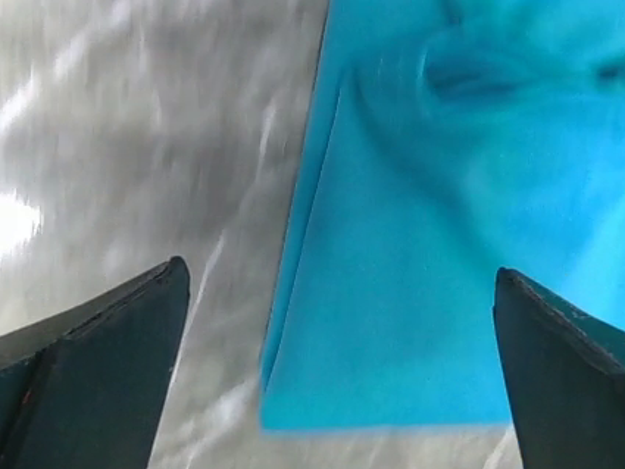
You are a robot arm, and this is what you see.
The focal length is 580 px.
Query: If I'm looking through this camera, how far away is pixel [294, 310]?
Result: ~213 millimetres
Query: how much further back is pixel [228, 385] compared to pixel [446, 102]
Result: ~43 millimetres
Query: Determine the distance from pixel [228, 444] to pixel [109, 30].
Result: ~165 millimetres
Query: Depth to pixel [109, 30], please.
Result: ~175 millimetres
Query: What's the depth of pixel [228, 444] in this frame?
Result: ~244 millimetres
Query: Work out how much farther pixel [511, 243] lies from the camera than pixel [37, 108] does.
Result: ~37 millimetres
